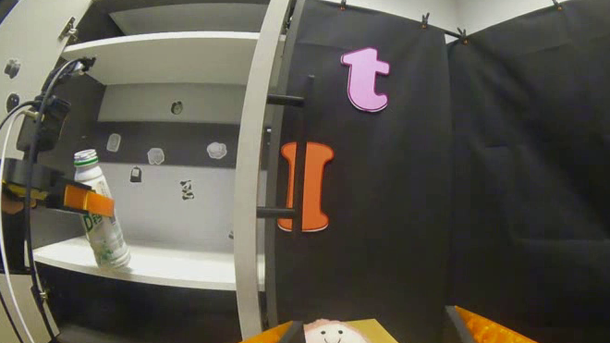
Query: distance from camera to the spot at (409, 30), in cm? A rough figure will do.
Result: 115cm, roughly.
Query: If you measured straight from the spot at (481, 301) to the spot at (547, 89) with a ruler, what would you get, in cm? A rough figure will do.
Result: It comes to 95cm.
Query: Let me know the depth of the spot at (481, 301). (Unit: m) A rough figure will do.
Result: Looks like 0.87m.
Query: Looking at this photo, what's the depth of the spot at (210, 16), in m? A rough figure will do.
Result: 0.62m.
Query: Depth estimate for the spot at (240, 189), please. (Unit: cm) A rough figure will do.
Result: It's 19cm away.
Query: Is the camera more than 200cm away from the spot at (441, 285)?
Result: Nope
